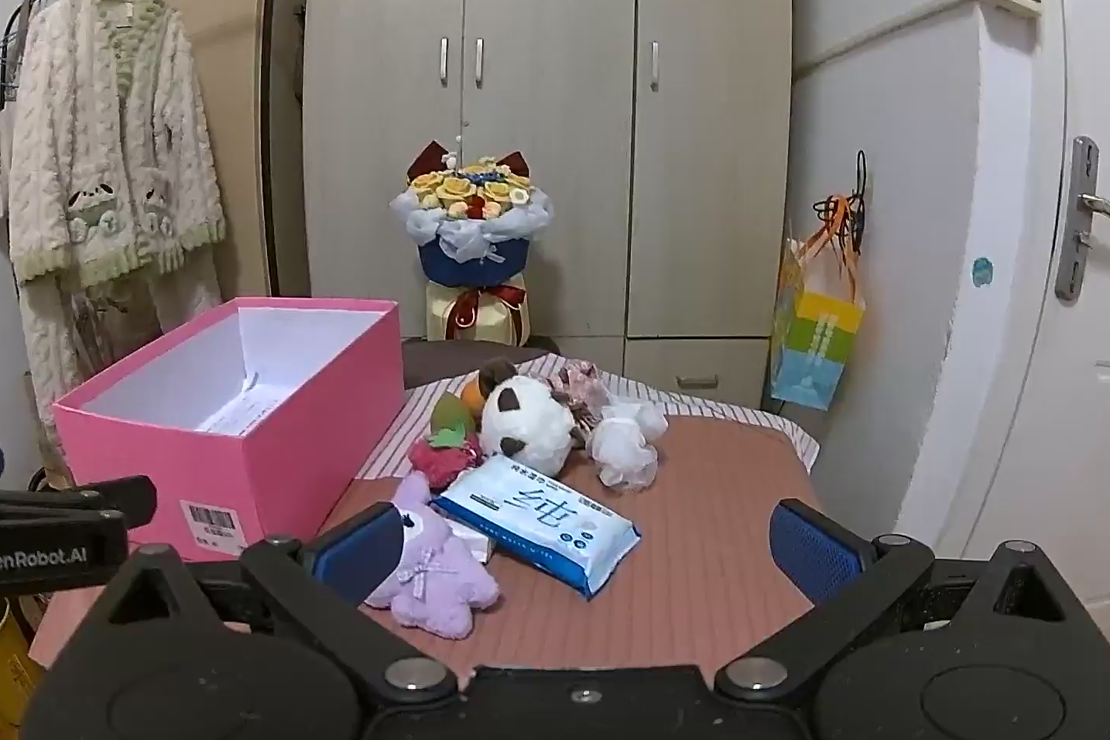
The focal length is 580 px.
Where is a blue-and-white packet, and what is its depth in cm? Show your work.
Position in the image: (539, 519)
Edge pixels: (463, 474), (616, 563)
Span in the image = sqrt((616 - 463)**2 + (563 - 474)**2) = 177 px
True span ~ 12.2 cm
Depth = focal length * true span / span in the image = 580 * 12.2 / 177 = 40.0 cm
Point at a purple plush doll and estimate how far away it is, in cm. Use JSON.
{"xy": [436, 586], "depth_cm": 30.9}
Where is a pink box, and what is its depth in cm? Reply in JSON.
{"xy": [234, 460], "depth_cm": 28.8}
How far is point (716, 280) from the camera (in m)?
1.25
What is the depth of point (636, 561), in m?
0.38
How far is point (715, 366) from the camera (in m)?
1.33
